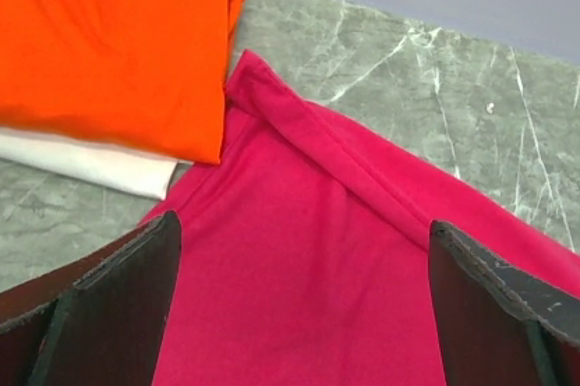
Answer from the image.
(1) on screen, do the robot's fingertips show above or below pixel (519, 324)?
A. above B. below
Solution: A. above
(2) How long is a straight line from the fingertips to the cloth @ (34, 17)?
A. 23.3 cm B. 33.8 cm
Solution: B. 33.8 cm
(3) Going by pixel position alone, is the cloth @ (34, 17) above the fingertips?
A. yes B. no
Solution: A. yes
